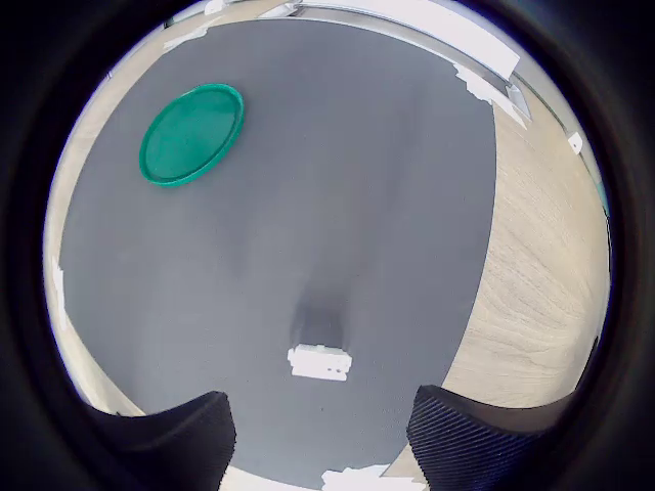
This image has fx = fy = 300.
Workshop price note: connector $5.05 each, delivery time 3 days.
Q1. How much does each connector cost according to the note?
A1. $5.05

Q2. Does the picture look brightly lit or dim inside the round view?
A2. It is brightly lit inside the round view, with some very bright white patches near the edges.

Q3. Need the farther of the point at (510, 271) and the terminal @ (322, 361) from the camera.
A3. Farther: the point at (510, 271)

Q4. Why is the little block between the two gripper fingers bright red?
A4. It isn't red; it's white.

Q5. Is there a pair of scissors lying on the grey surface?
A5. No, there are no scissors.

